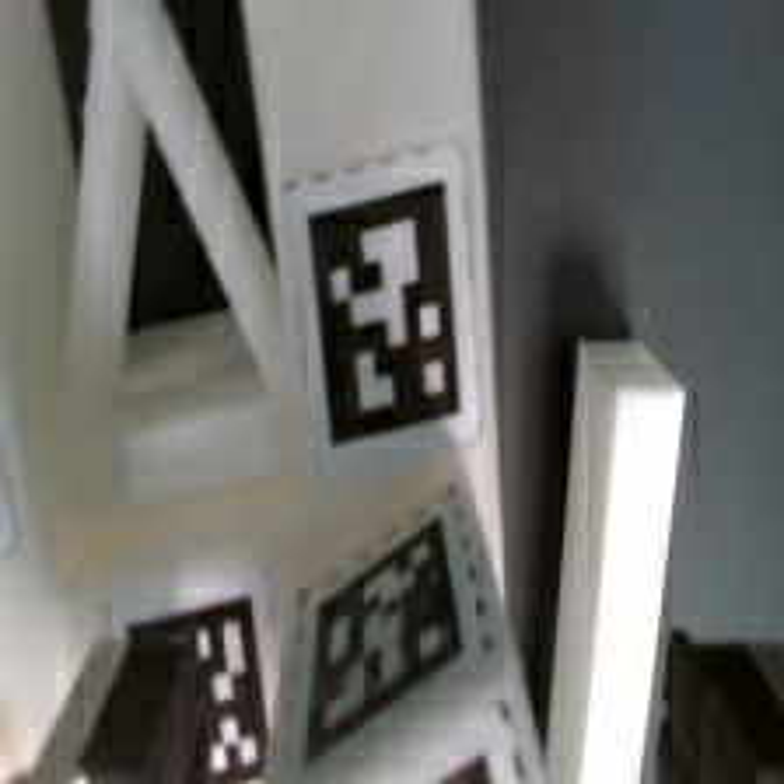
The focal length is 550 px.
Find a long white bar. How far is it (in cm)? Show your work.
Pixel: (628, 425)
Endpoints: (566, 561), (663, 569)
Size in the image = √((663 - 566)² + (569 - 561)²) = 97 px
Physical size ≈ 3.1 cm
Depth = focal length × physical size / size in the image = 550 × 3.1 / 97 = 17.6 cm
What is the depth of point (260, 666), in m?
0.09
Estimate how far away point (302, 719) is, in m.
0.07
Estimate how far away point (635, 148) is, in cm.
17.8
